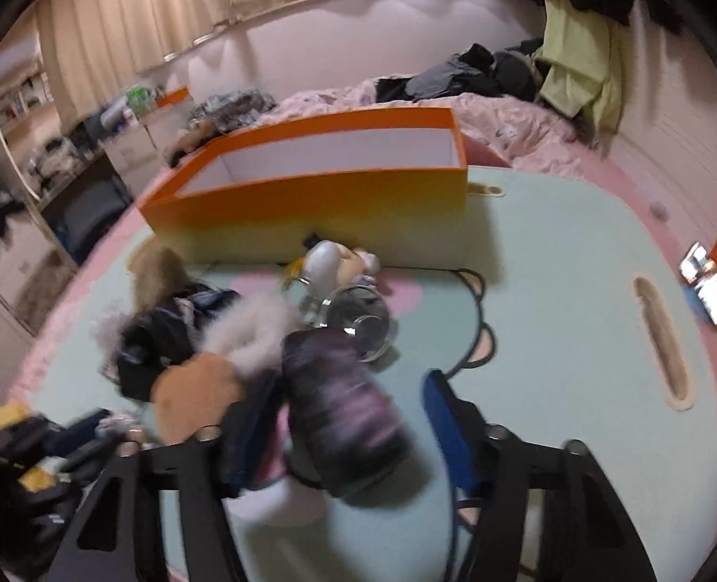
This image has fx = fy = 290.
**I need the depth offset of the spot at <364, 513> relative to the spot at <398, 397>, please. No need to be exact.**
-3 cm, approximately.

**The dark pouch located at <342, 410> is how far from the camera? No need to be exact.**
Roughly 8 cm from the viewpoint.

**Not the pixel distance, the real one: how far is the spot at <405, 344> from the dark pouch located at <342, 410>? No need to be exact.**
7 cm or so.

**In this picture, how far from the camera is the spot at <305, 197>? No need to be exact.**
Somewhere near 14 cm.

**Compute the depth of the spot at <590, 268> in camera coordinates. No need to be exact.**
Estimated at 15 cm.

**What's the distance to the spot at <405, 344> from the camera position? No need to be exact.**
It's about 14 cm away.

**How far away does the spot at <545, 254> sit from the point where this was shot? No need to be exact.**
I'd say 17 cm.

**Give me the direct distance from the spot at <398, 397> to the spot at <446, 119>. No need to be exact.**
About 21 cm, straight-line.

